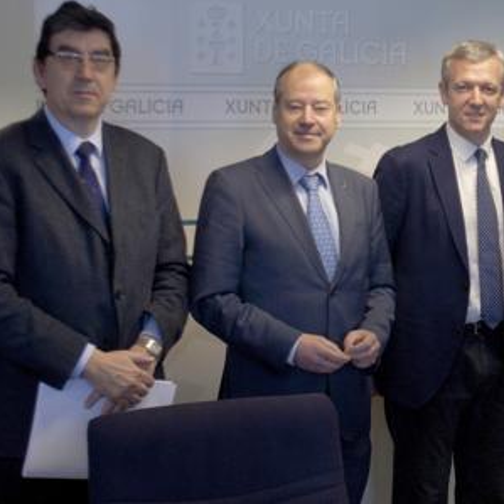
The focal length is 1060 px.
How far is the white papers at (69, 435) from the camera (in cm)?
229.7
